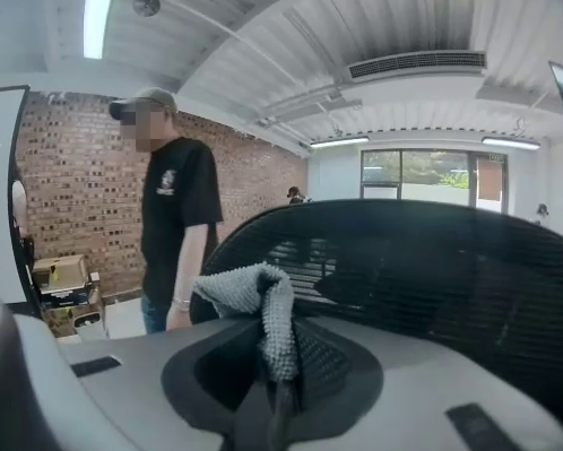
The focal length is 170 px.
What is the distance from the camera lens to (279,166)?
11.781 feet

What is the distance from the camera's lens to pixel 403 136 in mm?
2915

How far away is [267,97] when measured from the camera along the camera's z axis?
231.9 centimetres

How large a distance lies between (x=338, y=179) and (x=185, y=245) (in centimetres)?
424.9

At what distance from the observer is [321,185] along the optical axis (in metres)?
4.412

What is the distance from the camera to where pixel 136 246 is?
1.673 metres

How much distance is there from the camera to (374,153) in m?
3.622

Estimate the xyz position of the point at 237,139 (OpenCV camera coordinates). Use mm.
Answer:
(-726, -1453, 2643)

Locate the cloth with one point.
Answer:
(280, 331)

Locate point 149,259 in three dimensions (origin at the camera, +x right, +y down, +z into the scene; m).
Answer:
(-0.481, 0.124, 0.520)

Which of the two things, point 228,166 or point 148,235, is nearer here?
point 148,235

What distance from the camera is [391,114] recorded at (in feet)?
7.911

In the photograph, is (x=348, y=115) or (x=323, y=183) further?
(x=323, y=183)

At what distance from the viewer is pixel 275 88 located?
2090mm

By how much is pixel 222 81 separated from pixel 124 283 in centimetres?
291.8

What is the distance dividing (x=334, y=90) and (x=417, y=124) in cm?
214.8

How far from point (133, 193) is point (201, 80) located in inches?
67.51
